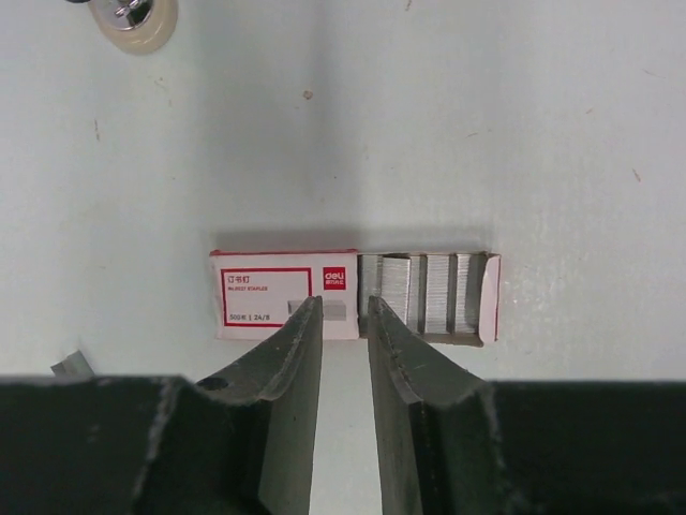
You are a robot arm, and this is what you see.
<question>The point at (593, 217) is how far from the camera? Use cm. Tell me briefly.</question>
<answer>The z-distance from the camera to the point at (593, 217) is 17.2 centimeters.</answer>
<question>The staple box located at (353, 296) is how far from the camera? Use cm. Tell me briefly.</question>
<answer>The z-distance from the camera to the staple box located at (353, 296) is 17.8 centimeters.</answer>
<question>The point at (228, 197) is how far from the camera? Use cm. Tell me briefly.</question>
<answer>The z-distance from the camera to the point at (228, 197) is 19.2 centimeters.</answer>
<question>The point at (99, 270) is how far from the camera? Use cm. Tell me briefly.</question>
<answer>The z-distance from the camera to the point at (99, 270) is 20.5 centimeters.</answer>
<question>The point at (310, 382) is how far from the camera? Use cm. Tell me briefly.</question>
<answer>The z-distance from the camera to the point at (310, 382) is 10.0 centimeters.</answer>
